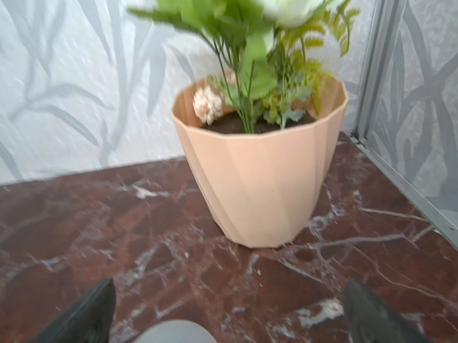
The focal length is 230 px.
Prompt: From the fingertips, how far forward (along the gripper axis) is the peach plant pot at pixel column 258, row 177? Report lengths in m. Answer in a sentence.
Response: The peach plant pot at pixel column 258, row 177 is 0.13 metres ahead.

Prompt: Gripper pointing at the peach plant pot at pixel column 258, row 177 with under 0.02 metres of offset from its axis?
Response: no

